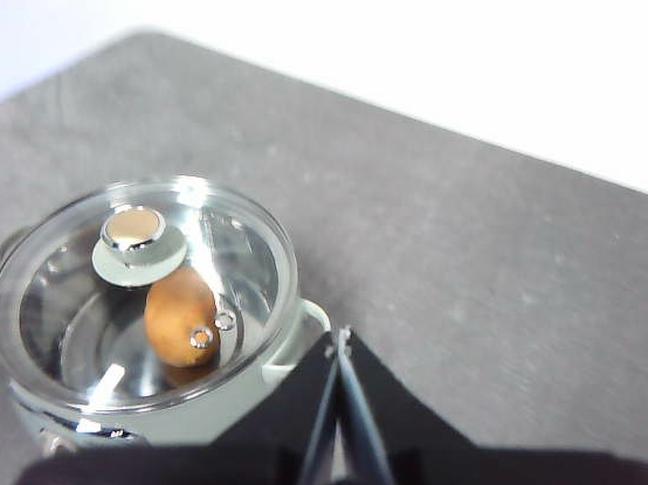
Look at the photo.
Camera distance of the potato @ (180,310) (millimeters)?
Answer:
448 mm
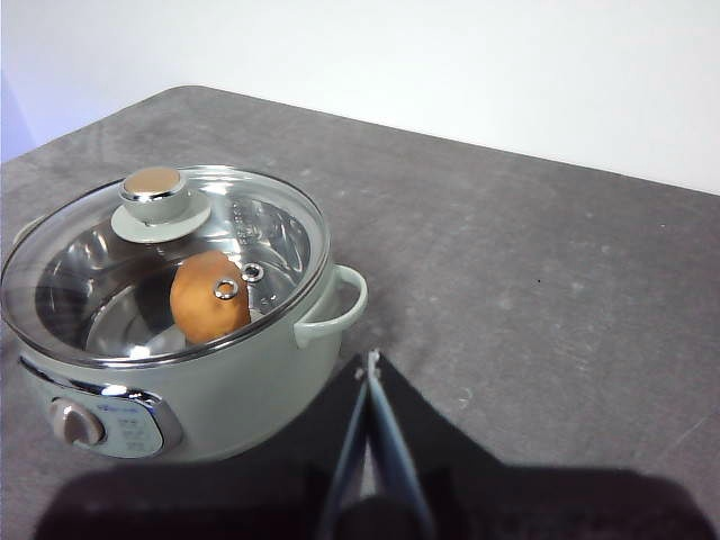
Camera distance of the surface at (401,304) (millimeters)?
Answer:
538 mm
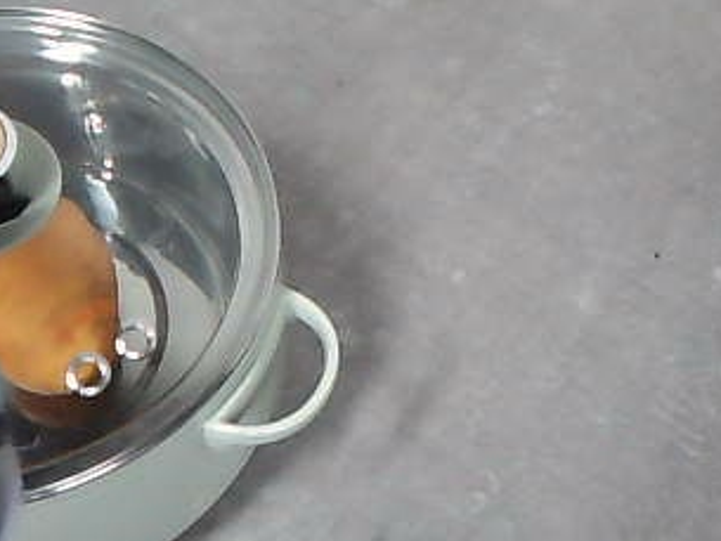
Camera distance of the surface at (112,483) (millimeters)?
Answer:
406 mm
